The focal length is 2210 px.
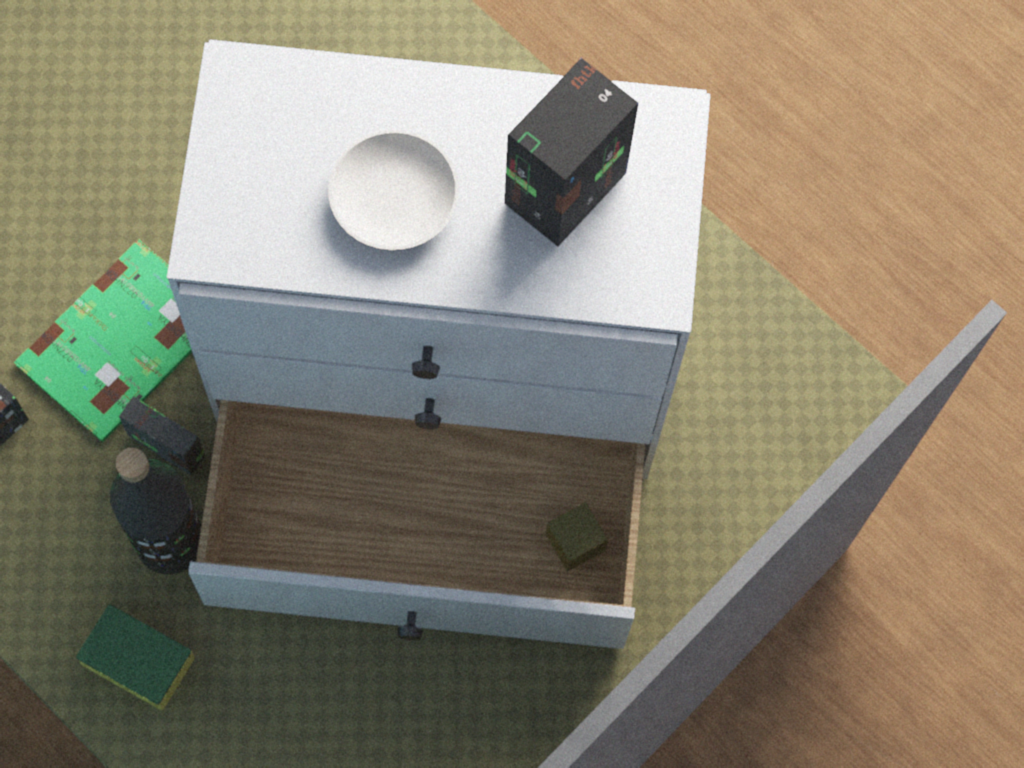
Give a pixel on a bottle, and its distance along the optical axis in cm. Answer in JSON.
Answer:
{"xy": [155, 512], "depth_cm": 221.6}

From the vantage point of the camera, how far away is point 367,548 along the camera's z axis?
7.919 ft

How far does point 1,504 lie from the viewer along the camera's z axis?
2431mm

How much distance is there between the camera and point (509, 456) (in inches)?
96.50

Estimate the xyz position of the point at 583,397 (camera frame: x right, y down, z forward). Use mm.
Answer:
(70, 13, 2173)

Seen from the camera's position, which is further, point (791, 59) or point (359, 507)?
point (791, 59)

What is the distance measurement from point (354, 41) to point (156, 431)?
0.55 meters

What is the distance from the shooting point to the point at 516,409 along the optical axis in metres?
2.23

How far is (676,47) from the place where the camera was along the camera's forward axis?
3.35 metres

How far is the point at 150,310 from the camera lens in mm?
2495

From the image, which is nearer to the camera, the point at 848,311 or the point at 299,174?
the point at 299,174

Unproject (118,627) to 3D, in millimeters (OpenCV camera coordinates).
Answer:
(-419, 260, 2351)

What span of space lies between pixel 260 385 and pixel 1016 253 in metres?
1.44

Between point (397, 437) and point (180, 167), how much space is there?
1.374ft

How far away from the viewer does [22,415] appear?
2437 millimetres

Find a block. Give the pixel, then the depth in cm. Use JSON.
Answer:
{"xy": [576, 536], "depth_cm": 237.3}

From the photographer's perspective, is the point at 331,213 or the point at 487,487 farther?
the point at 487,487

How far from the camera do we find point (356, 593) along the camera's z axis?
2.26 metres

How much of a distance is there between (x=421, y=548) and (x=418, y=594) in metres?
0.17
